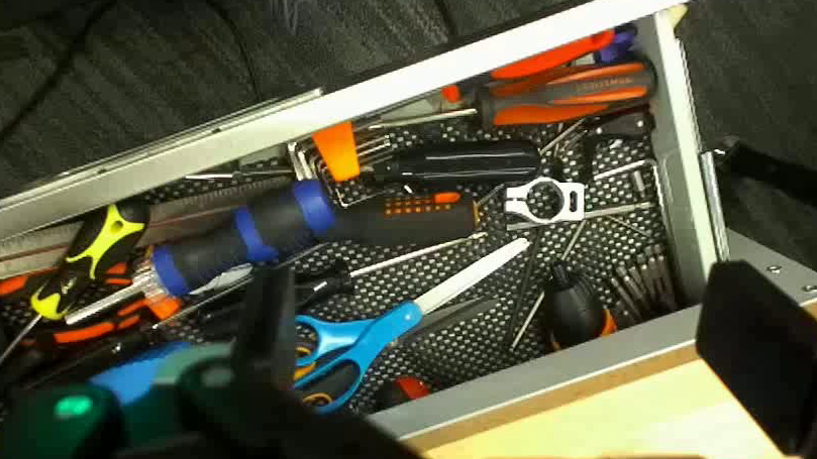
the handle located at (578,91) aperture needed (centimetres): 3
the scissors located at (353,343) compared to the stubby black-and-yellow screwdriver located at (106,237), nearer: stubby black-and-yellow screwdriver
